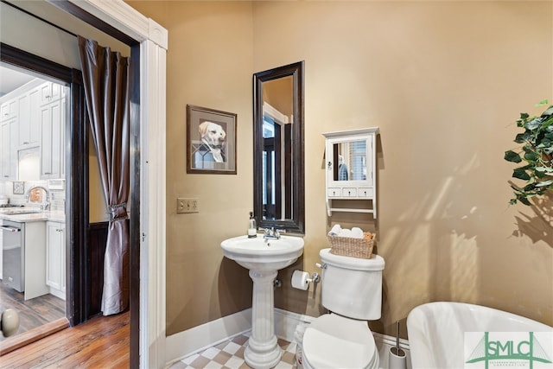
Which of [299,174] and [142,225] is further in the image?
[299,174]

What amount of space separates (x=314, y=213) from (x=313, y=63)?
1.19 m

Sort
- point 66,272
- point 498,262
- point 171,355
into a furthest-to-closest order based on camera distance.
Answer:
point 66,272 → point 171,355 → point 498,262

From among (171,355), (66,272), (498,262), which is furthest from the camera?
(66,272)

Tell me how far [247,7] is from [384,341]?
2.87 meters

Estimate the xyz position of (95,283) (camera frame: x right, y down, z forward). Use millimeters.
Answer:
(-1708, 929, 2391)

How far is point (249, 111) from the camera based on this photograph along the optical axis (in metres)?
2.25

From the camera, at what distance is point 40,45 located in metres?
2.09

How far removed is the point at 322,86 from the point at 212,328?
207 centimetres

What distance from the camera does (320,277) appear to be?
195cm

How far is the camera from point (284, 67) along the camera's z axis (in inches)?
84.0

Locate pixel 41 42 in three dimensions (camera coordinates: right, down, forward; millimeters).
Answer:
(-1946, -1175, 2102)

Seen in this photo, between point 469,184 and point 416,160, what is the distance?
32 centimetres

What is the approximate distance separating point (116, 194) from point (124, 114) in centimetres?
79

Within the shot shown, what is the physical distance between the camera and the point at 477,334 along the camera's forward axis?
1339 millimetres

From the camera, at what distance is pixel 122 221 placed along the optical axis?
8.08 feet

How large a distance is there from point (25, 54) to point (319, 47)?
2.32 metres

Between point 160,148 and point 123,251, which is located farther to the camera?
point 123,251

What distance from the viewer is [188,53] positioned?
188cm

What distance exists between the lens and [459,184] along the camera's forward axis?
1.54 metres

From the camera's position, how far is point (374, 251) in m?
1.77

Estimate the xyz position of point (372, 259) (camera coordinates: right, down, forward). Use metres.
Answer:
(0.62, 0.48, 1.62)

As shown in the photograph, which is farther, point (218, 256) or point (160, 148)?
point (218, 256)
